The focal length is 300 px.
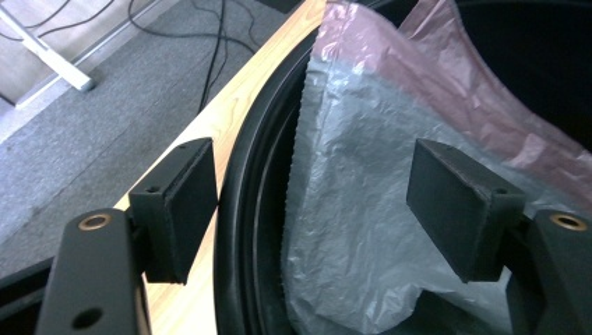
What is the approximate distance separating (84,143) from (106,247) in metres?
1.415

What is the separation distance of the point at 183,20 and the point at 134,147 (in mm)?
726

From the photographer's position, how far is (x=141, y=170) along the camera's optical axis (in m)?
1.139

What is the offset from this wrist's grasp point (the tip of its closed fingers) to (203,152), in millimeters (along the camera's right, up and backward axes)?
(-39, 11, 19)

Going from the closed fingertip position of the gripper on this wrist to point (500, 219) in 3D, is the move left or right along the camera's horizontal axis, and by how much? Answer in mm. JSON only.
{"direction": "right", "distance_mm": 36}

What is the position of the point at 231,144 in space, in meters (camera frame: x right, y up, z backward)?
(-0.089, 0.031, -0.426)

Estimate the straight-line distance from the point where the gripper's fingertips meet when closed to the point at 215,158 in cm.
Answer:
32.9

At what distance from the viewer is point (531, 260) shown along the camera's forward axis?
2.41 inches

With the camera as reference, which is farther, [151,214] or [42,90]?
[42,90]

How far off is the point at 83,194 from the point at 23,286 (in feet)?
4.196

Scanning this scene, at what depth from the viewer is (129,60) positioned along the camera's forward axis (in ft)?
4.602

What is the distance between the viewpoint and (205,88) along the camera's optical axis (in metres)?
1.292

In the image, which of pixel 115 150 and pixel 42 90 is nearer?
pixel 115 150

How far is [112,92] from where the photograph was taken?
1.321 meters

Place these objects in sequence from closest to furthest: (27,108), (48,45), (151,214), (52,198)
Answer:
(151,214) < (52,198) < (27,108) < (48,45)

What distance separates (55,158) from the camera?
3.914 ft

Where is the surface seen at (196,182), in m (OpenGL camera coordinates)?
(-0.028, -0.004, -0.085)

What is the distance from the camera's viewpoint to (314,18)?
52.5 centimetres

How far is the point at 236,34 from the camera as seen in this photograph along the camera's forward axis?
4.667 ft

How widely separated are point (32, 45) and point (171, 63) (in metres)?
0.655

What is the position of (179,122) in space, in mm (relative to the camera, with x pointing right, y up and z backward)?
(-466, 181, -1223)

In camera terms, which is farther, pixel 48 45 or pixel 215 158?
pixel 48 45

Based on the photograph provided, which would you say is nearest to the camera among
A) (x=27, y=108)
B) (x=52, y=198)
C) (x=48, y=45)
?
(x=52, y=198)

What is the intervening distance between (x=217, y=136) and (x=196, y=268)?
0.182 metres

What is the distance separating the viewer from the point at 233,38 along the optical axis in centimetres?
141.1

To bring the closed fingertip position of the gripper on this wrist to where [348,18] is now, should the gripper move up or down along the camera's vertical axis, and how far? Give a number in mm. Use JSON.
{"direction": "up", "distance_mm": 62}

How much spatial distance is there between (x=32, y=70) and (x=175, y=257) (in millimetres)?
1878
